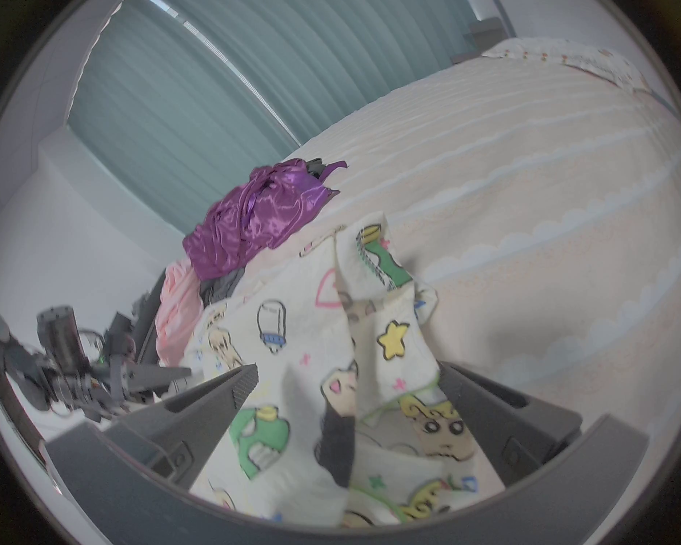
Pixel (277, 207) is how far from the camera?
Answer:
~299 mm
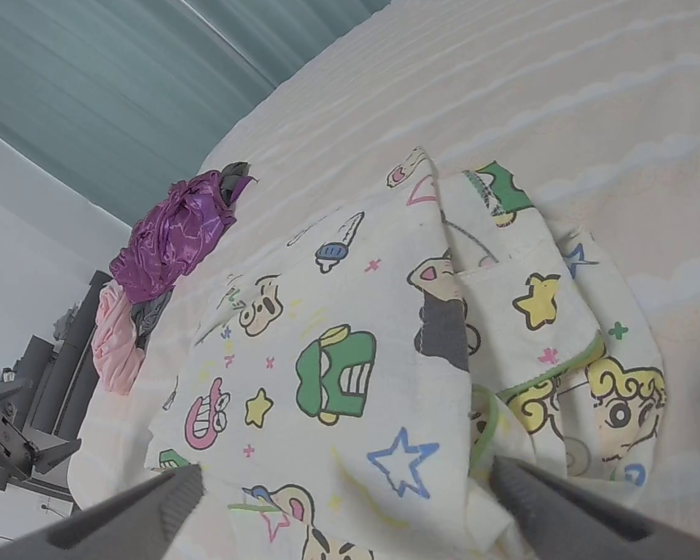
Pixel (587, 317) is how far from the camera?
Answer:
~102 mm
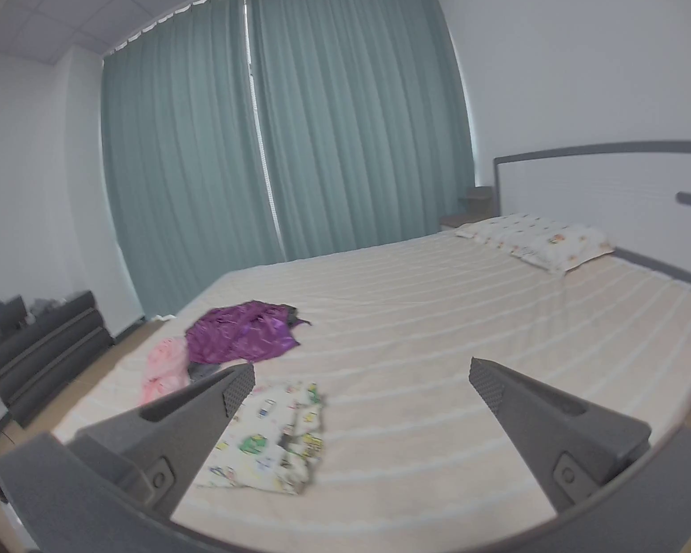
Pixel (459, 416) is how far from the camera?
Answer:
~321 mm
